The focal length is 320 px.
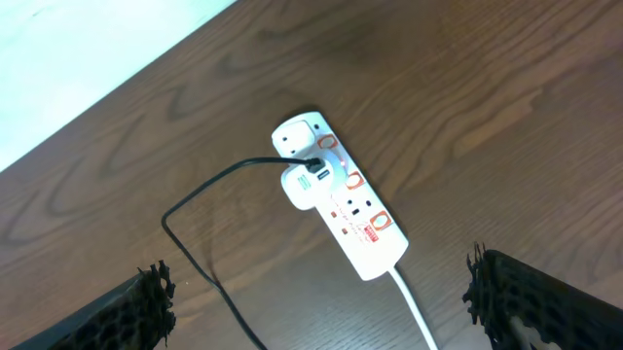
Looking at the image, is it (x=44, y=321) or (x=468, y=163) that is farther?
(x=44, y=321)

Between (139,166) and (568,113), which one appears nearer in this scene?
(568,113)

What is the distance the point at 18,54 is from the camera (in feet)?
1.201

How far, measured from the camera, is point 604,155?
0.344 m

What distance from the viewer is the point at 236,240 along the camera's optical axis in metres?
0.407

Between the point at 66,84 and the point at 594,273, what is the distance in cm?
68.1

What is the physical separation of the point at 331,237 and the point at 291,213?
2.29 inches

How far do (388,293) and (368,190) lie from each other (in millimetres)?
121

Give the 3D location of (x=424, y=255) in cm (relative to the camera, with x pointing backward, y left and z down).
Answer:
(-36.3, -13.4, 9.4)

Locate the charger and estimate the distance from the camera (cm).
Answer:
[328,179], 33.8 cm

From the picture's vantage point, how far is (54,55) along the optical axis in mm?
389

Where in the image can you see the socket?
(343,203)

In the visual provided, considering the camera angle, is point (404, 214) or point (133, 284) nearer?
point (133, 284)

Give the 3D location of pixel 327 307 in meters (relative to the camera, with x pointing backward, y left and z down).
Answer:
(-0.374, -0.022, 0.159)

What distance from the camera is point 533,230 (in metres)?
0.345

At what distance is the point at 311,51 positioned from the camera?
1.392 ft

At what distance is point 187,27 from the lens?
45.8 centimetres

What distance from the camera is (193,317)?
15.88 inches

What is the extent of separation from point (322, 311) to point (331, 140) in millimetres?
204
